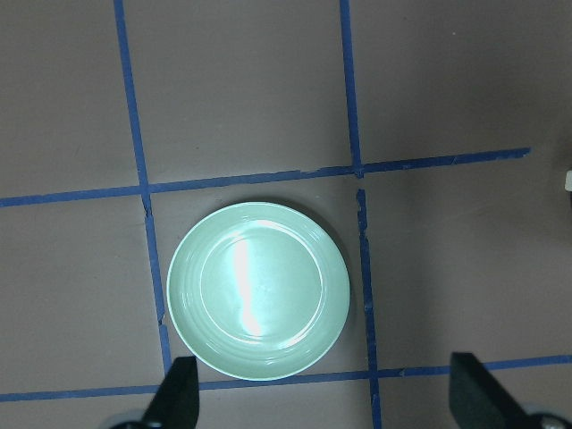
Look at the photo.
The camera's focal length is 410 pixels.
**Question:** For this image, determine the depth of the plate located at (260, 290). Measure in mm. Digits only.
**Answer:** 479

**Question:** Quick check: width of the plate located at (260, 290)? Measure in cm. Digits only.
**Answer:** 21

